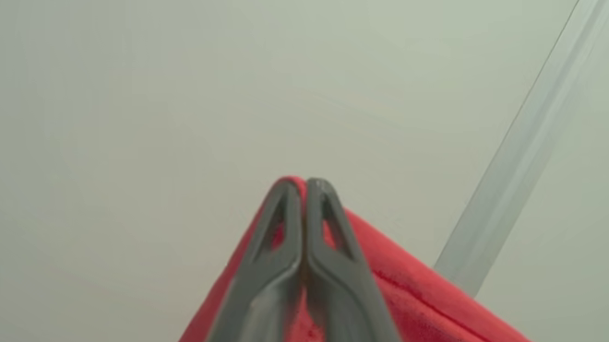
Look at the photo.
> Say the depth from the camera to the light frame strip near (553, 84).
52.6 centimetres, roughly.
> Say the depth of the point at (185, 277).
40.5 centimetres, roughly.
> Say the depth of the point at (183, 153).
39.9 centimetres, roughly.
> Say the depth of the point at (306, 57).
43.0 centimetres, roughly.
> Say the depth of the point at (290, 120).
43.1 centimetres, roughly.
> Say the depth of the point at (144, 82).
38.1 centimetres, roughly.
